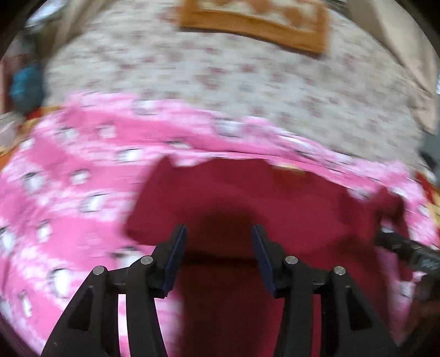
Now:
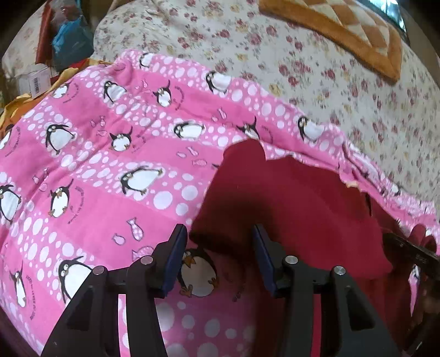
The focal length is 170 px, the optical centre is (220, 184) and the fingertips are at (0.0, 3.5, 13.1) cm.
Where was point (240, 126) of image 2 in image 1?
[171, 141]
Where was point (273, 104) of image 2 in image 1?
[194, 115]
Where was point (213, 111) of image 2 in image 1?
[147, 134]
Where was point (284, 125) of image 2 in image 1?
[207, 130]
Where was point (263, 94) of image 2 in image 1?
[184, 108]
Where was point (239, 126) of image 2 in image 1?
[170, 141]
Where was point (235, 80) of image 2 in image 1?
[159, 102]
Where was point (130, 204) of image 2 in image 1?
[91, 223]
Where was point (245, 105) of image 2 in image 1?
[172, 121]
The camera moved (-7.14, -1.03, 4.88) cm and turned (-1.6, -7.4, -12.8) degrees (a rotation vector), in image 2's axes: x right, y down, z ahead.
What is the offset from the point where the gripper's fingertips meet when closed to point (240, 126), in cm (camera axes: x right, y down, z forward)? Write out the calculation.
Match in image 1: (171, 141)
Lens distortion: too large to triangulate
Depth by eye ≈ 30.4 cm
Right of the camera ≈ 3.9 cm
Down from the camera ≈ -10.9 cm
From the fingertips = (right, down, depth) − fingertips = (3.9, -10.9, 30.4) − (0.0, 3.5, 13.1) = (3.9, -14.4, 17.3) cm
Between the fingers? no
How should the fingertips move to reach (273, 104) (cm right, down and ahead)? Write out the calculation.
Match in image 1: (194, 115)
Lens distortion: too large to triangulate
Depth by eye ≈ 26.4 cm
Right of the camera ≈ 9.3 cm
Down from the camera ≈ -14.0 cm
From the fingertips = (right, down, depth) − fingertips = (9.3, -14.0, 26.4) − (0.0, 3.5, 13.1) = (9.3, -17.5, 13.3) cm
Between the fingers? no
